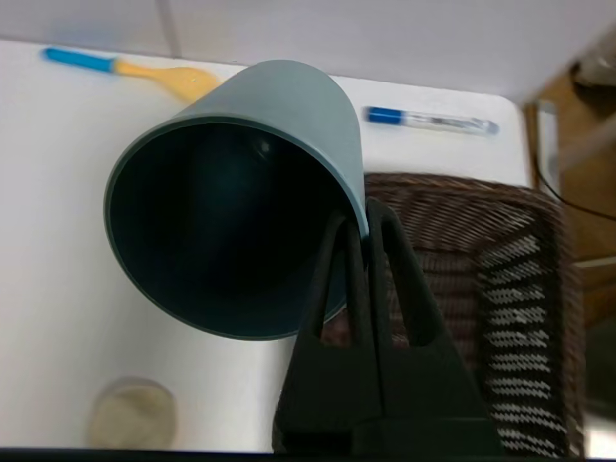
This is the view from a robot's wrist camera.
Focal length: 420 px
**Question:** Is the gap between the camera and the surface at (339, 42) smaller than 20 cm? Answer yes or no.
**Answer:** No

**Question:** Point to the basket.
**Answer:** (486, 211)

